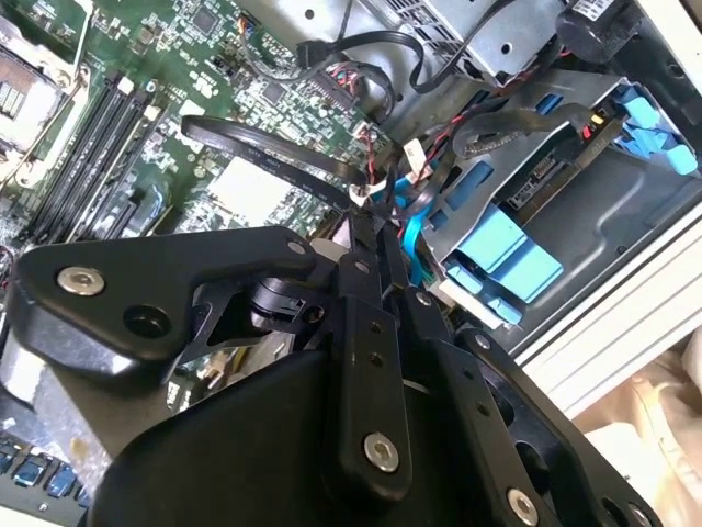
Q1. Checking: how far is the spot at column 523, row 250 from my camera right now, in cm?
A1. Roughly 21.7 cm

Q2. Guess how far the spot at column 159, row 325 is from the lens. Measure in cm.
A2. Roughly 7.1 cm

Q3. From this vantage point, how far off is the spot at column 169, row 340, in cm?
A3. Roughly 6.8 cm

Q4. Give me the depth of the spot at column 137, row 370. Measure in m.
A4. Roughly 0.064 m

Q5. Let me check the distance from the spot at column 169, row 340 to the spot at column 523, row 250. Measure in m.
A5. Roughly 0.190 m

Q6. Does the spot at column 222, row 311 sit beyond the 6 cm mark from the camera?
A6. Yes

